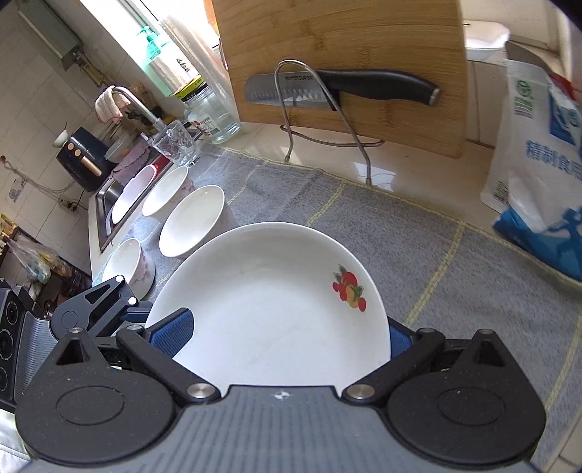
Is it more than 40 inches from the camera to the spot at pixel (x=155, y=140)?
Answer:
no
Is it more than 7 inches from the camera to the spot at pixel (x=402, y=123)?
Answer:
yes
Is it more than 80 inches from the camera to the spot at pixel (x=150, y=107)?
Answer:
no
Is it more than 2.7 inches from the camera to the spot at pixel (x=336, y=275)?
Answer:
yes
